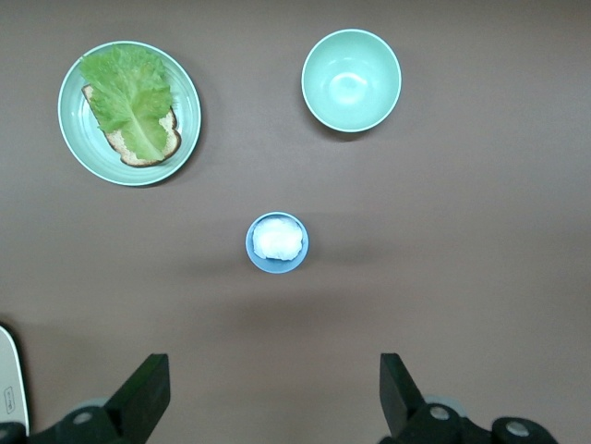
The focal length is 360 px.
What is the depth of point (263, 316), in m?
0.569
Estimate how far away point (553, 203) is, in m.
0.560
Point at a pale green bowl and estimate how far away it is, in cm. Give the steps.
Position in the image: (352, 76)
Edge pixels: (351, 29), (351, 131)
Apparent size = 131 - 29 = 102 px
True size: about 13.6 cm
Depth = focal length * true size / apparent size = 360 * 13.6 / 102 = 48.0 cm
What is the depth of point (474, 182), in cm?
55.3
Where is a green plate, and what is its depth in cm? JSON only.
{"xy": [87, 142], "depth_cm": 51.7}
